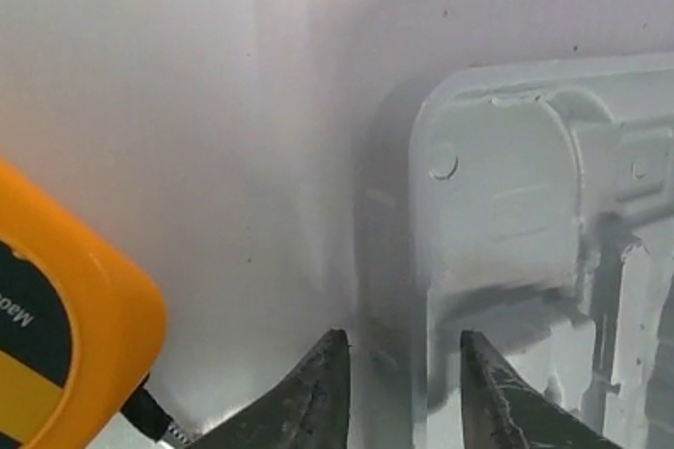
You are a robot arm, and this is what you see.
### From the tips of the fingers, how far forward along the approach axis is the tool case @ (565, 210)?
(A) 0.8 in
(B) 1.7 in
(B) 1.7 in

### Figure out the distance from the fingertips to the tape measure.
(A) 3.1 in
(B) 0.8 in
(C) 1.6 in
(A) 3.1 in

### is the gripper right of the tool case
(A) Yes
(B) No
(B) No

